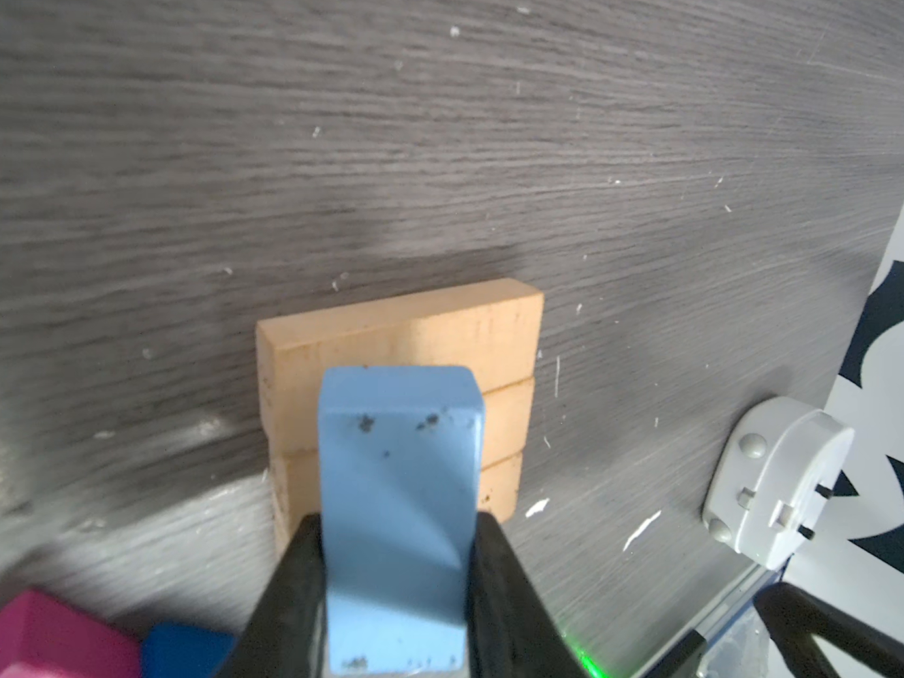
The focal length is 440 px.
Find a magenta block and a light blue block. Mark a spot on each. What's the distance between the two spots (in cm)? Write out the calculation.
Magenta block: pixel (40, 652), depth ~ 7.9 cm
Light blue block: pixel (397, 416), depth ~ 7.3 cm
Difference across the image ~ 7.7 cm
Depth difference = 7.9 - 7.3 = 0.6 cm
Distance = sqrt(difference across the image**2 + depth difference**2) = sqrt(7.7**2 + 0.6**2) = 7.7 cm
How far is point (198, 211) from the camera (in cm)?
8.2
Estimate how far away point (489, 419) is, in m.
0.121
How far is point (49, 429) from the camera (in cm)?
7.9
